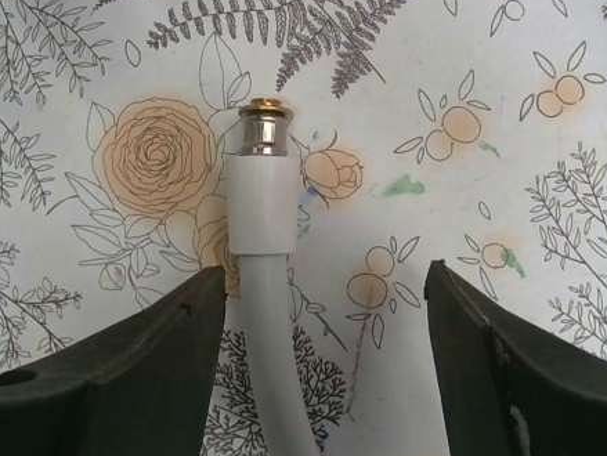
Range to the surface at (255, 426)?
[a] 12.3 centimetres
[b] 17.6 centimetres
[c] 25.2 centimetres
[b]
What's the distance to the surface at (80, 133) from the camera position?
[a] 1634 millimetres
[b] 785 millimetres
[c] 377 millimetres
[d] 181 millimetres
[d]
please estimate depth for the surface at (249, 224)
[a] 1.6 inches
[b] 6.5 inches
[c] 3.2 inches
[b]
